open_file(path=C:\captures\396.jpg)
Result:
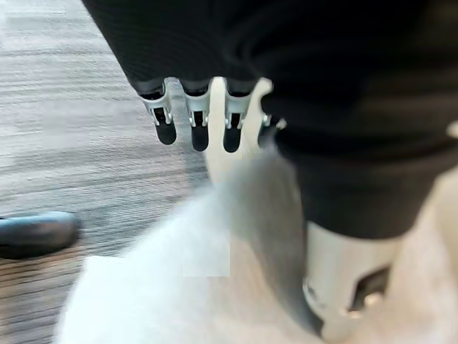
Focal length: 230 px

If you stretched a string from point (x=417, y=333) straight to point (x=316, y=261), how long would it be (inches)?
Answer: Around 4.5 inches.
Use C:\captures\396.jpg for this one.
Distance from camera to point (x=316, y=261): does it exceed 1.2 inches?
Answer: Yep.
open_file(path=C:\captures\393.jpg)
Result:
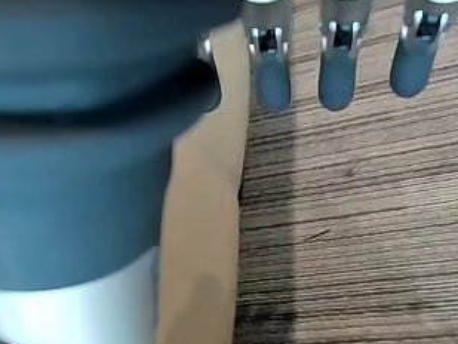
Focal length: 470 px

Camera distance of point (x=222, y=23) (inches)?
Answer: Around 2.7 inches.
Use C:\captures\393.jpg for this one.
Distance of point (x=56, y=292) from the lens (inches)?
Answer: Around 2.9 inches.
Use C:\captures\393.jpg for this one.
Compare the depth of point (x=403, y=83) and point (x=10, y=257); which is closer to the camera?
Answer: Point (x=10, y=257).
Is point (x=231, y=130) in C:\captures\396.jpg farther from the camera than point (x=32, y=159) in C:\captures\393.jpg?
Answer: Yep.
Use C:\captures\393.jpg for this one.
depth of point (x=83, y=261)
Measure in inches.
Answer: Around 2.8 inches.
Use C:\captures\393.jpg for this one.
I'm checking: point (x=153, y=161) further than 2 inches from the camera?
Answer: Yep.
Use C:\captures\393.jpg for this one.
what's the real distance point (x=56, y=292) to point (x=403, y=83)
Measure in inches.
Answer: Around 5.4 inches.
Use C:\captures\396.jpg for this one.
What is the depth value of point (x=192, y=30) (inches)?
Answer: Around 2.8 inches.
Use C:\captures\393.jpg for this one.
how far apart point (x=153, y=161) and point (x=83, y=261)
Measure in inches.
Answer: Around 0.8 inches.
